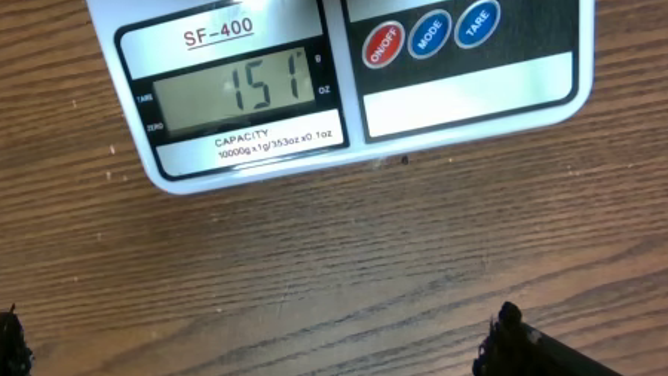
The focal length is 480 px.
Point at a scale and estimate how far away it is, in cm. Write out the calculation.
Position in the image: (370, 31)
Opposite edges: (104, 54), (592, 38)
Span in the image = √((592 − 104)² + (54 − 38)²) = 488 px
True span ≈ 15.4 cm
Distance = focal length × true span / span in the image = 480 × 15.4 / 488 = 15.1 cm
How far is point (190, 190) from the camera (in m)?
0.178
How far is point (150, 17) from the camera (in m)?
0.154
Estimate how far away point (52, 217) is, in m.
0.202
